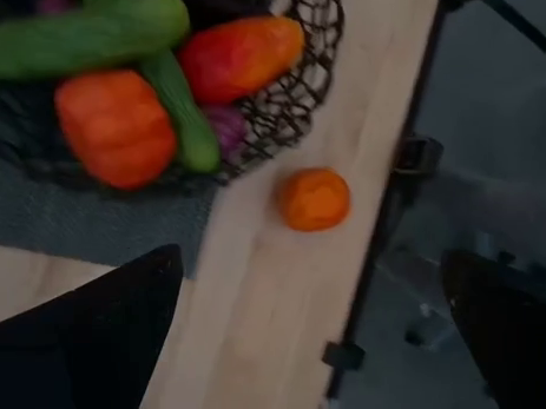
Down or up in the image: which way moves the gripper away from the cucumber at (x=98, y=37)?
down
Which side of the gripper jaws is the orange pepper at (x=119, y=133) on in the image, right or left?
left
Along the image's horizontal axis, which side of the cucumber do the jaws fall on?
right
